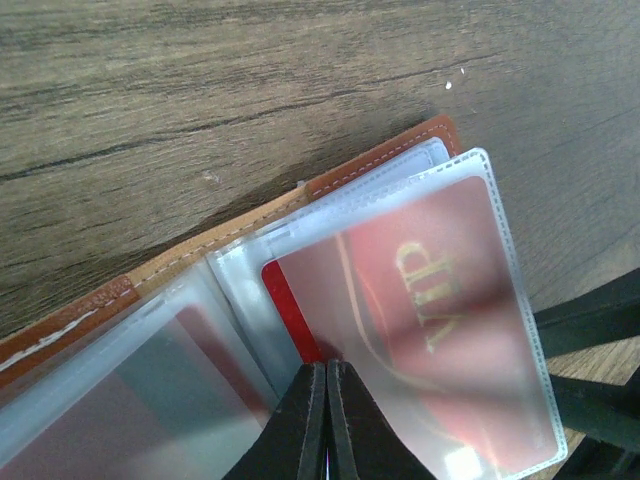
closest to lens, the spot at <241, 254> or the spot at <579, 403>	The spot at <241, 254>
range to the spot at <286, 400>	0.071m
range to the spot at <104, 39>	0.074m
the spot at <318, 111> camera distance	0.100m
